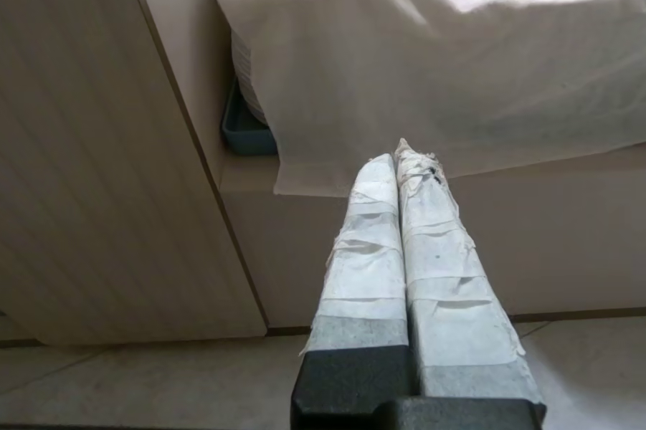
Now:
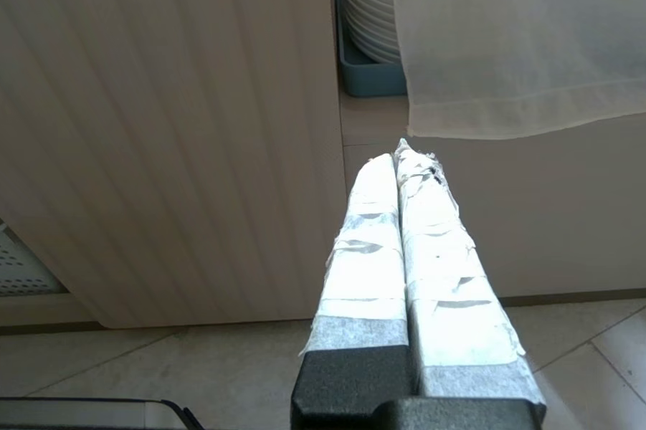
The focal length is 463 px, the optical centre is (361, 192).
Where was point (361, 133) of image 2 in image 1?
[237, 189]
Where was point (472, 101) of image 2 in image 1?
[329, 163]
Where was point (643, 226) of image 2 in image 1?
[514, 262]
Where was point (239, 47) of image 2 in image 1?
[111, 131]
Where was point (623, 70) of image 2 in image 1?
[464, 136]
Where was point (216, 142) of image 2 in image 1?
[109, 199]
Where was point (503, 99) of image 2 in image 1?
[355, 163]
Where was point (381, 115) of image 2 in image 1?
[257, 173]
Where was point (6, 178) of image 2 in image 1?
out of view
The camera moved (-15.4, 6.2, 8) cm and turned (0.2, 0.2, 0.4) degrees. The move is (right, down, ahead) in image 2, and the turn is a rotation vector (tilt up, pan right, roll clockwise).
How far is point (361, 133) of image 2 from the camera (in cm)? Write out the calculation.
Same point in image 1: (237, 189)
Lens distortion: small
Corrected for the turn = (237, 189) rotated by (-0.2, -0.2, -0.4) degrees = (235, 191)
Disparity in x = 235 - 361 = -126 px
Pixels from centre = 235 - 361 = -126 px
Depth = (focal length · move right - pixels from centre · move ahead) / disparity = (463 · (-15.4) - (-126) · 8) / (-126) = (-7130.2 - (-1008)) / (-126) = -6122.2 / (-126) = 48.6 cm
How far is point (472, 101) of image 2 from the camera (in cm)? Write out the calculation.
Same point in image 1: (329, 163)
Lens distortion: small
Corrected for the turn = (329, 163) rotated by (-0.2, -0.2, -0.4) degrees = (327, 165)
Disparity in x = 327 - 472 = -145 px
Pixels from centre = 327 - 361 = -34 px
Depth = (focal length · move right - pixels from centre · move ahead) / disparity = (463 · (-15.4) - (-34) · 8) / (-145) = (-7130.2 - (-272)) / (-145) = -6858.2 / (-145) = 47.3 cm
